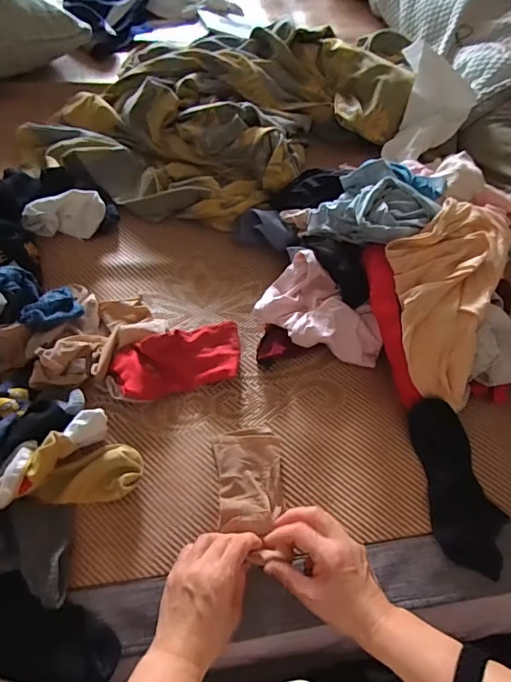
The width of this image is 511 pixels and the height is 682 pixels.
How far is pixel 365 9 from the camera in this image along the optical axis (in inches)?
46.47

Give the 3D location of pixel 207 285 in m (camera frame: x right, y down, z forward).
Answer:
(-0.074, -0.086, 0.702)

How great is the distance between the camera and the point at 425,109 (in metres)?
0.859

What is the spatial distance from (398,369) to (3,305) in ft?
1.654

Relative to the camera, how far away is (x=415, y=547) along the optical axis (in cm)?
51.0

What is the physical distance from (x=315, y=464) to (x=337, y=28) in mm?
1103

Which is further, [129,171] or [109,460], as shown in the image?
[129,171]

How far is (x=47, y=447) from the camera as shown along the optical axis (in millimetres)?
495

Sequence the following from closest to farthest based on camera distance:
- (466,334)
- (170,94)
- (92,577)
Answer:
(92,577), (466,334), (170,94)

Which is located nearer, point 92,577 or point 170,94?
point 92,577

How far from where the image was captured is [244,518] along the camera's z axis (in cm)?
51.1

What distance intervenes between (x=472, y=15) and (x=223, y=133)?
67.8 cm

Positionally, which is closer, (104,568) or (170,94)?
(104,568)

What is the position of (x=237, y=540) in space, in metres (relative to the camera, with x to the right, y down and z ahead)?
(-0.018, 0.203, 0.463)

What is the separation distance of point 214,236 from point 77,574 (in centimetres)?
49.9

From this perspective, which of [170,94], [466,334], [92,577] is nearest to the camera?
[92,577]

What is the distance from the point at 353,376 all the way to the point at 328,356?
43 millimetres

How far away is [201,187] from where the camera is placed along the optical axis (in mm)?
726

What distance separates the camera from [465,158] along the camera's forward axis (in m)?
0.687

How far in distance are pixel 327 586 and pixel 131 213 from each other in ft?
1.986

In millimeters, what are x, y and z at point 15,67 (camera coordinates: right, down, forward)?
(-460, -526, 876)

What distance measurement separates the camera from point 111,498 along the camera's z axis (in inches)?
20.26

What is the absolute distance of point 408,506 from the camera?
1.767 feet
